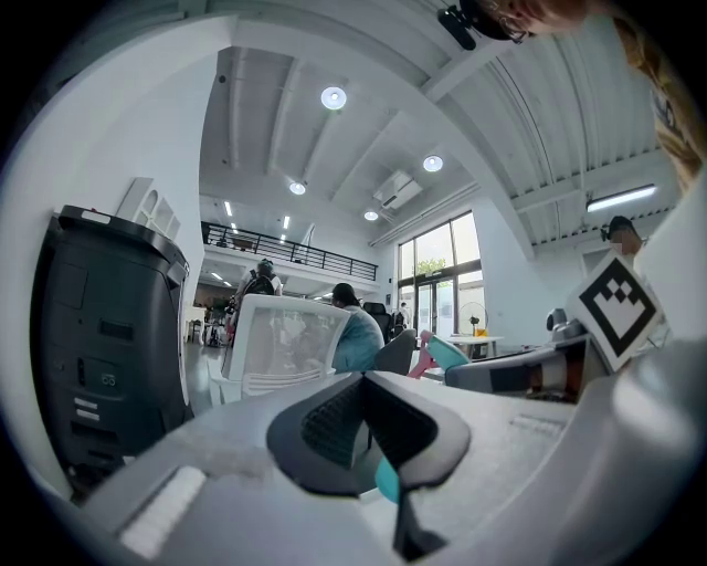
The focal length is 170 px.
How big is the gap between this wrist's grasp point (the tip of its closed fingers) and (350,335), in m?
1.090

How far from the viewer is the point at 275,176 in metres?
4.874

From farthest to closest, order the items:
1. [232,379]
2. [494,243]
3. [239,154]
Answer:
[239,154] > [494,243] > [232,379]

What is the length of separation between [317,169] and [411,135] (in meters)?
2.988

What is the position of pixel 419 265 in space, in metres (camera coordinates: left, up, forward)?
(-2.115, 0.735, 5.382)

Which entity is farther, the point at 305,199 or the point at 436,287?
the point at 305,199

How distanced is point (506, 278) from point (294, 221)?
6.458 metres

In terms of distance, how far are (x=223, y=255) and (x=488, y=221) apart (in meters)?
7.385

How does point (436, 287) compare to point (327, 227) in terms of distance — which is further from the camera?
point (327, 227)

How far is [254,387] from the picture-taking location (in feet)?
1.583

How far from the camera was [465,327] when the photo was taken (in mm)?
3580

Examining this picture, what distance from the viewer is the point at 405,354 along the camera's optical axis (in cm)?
100.3

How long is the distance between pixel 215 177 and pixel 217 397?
6640 millimetres

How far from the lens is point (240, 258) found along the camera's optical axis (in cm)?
457.2

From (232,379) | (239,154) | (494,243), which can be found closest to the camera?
(232,379)

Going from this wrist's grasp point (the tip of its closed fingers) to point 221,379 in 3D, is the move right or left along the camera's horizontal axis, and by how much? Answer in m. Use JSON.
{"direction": "left", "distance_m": 0.466}

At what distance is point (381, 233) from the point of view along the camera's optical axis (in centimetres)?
647.4

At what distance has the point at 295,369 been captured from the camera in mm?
606

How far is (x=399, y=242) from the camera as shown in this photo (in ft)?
19.928

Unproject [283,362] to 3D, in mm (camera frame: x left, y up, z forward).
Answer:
(272, -278, 566)

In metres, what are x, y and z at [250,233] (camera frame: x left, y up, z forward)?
(3.545, 1.808, 4.906)

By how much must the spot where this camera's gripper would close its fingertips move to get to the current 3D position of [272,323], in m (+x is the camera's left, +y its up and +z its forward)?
(0.282, -0.063, 0.397)

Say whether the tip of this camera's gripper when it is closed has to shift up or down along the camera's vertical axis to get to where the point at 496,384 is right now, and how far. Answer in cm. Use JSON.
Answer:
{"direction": "down", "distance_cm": 2.5}

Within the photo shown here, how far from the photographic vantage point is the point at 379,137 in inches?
134.94

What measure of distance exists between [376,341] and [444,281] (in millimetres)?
4193

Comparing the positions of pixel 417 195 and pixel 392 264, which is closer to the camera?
pixel 417 195

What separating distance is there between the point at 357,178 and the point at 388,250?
288.5 cm
